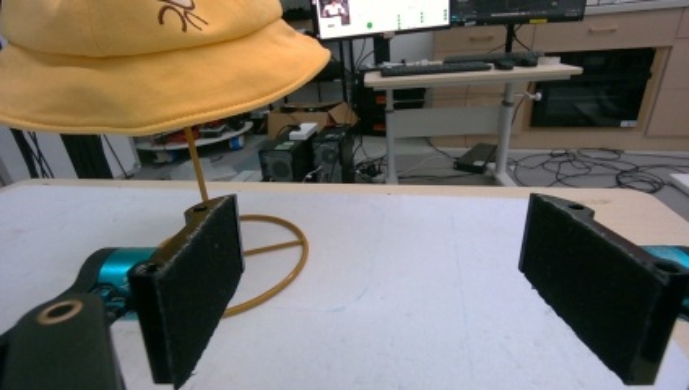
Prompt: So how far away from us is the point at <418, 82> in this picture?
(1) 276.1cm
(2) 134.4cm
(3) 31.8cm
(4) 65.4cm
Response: 2

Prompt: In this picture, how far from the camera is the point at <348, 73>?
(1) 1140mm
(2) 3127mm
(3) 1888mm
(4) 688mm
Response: 2

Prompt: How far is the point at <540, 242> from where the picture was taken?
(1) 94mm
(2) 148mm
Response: 1

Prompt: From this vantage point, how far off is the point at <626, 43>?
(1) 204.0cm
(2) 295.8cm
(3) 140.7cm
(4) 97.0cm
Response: 1

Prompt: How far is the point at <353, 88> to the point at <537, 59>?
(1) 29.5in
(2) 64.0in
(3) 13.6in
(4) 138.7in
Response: 2

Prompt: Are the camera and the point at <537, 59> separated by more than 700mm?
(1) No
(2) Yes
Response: 2

